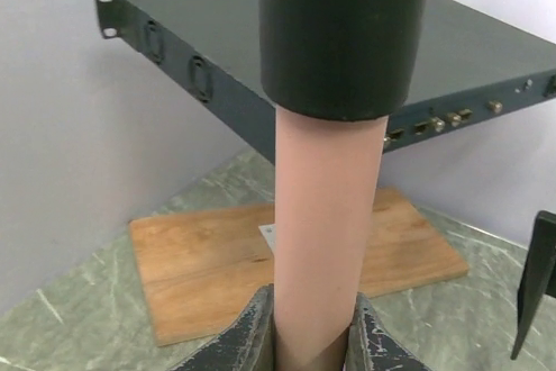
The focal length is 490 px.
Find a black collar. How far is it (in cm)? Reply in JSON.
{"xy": [344, 37], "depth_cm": 7.6}
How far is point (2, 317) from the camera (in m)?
0.53
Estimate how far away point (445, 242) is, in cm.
75.4
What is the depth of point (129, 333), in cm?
53.8
